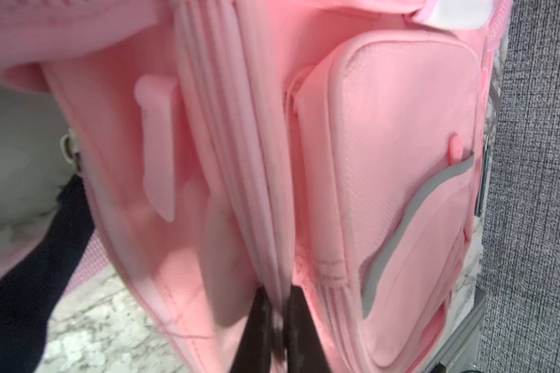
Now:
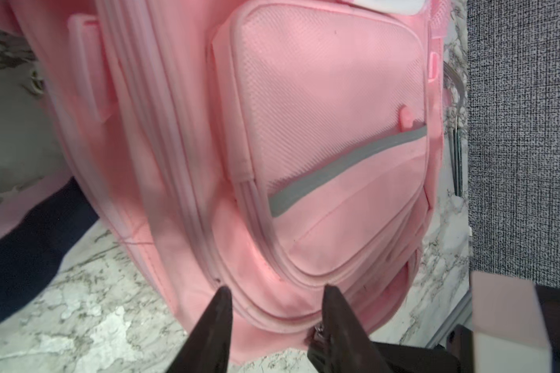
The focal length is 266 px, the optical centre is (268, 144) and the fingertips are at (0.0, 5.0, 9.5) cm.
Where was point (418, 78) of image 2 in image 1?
[471, 102]
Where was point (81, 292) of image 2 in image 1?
[84, 341]
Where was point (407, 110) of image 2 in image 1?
[458, 139]
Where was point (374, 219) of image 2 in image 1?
[430, 271]
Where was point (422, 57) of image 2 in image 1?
[477, 76]
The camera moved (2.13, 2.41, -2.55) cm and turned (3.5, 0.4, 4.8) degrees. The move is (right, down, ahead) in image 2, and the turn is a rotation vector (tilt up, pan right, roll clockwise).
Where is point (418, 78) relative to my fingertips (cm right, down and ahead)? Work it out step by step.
Same point in image 1: (471, 102)
Lens distortion: small
Without the rotation = (471, 102) rotated by (-3.5, -0.4, -4.8) degrees = (463, 102)
Shift in x = 463 − 418 = 45 px
Pixels from centre = 463 − 268 = 195 px
Depth = (focal length × move right − pixels from centre × move ahead) / shift = (266 × 2.13 − 195 × (-2.55)) / 45 = (566.58 − (-497.25)) / 45 = 1063.83 / 45 = 23.6 cm
Right of the camera ≈ 13.2 cm
Down from the camera ≈ -5.4 cm
From the fingertips = (right, down, depth) − fingertips = (13.2, -5.4, 23.6) − (0.0, 5.0, 9.5) = (13.2, -10.4, 14.1) cm
If I closed now, would that point be between the fingertips? no
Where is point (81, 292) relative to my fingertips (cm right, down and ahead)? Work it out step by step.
Same point in image 1: (84, 341)
Lens distortion: small
Without the rotation = (84, 341) rotated by (-3.5, -0.4, -4.8) degrees = (91, 384)
Shift in y = 384 − 292 = 92 px
Pixels from centre = 384 − 144 = 240 px
Depth = (focal length × move down − pixels from centre × move ahead) / shift = (266 × 2.41 − 240 × (-2.55)) / 92 = (641.06 − (-612)) / 92 = 1253.06 / 92 = 13.6 cm
Right of the camera ≈ -9.6 cm
Down from the camera ≈ 7.1 cm
From the fingertips = (right, down, depth) − fingertips = (-9.6, 7.1, 13.6) − (0.0, 5.0, 9.5) = (-9.6, 2.1, 4.1) cm
If I closed now, would that point be between the fingertips? no
